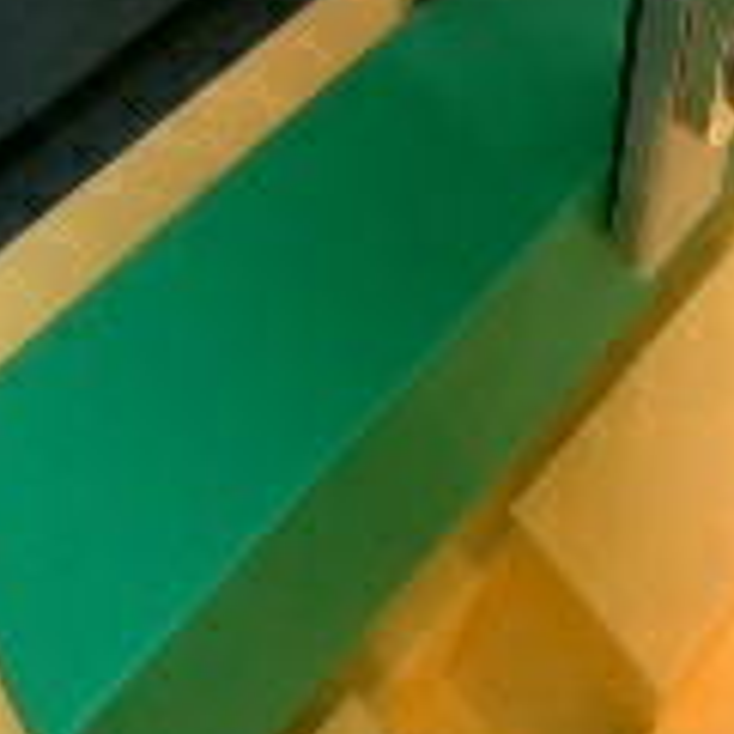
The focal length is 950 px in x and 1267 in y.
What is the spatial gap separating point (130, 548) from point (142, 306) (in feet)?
0.079

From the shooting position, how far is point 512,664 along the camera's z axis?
17.0 cm

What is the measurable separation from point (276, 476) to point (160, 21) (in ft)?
0.680

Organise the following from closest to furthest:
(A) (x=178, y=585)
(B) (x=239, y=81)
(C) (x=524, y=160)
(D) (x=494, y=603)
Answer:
(A) (x=178, y=585), (C) (x=524, y=160), (D) (x=494, y=603), (B) (x=239, y=81)

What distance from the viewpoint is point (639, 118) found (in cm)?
11.3

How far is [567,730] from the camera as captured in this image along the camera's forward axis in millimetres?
164

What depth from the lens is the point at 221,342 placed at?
117 millimetres

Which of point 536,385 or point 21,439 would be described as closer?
point 21,439

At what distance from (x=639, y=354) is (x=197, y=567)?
102 millimetres

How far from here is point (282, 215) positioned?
0.409 feet

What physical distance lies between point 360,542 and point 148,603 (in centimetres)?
3.0

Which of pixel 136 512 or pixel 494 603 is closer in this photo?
pixel 136 512

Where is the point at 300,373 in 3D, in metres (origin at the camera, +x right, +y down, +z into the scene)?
(-0.008, 0.000, 0.115)

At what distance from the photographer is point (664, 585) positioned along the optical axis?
14.6 centimetres

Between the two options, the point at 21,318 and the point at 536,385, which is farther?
the point at 21,318

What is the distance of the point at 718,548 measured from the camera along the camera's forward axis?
14.8cm

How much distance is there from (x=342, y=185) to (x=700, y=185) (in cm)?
4.9

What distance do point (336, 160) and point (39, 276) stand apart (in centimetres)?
8.5

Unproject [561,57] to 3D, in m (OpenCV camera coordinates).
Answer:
(0.028, -0.034, 0.133)

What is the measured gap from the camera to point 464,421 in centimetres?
12.9

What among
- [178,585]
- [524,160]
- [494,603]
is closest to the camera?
[178,585]

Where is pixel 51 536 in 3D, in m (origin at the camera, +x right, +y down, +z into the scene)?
(-0.034, 0.014, 0.108)

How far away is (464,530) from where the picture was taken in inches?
6.52
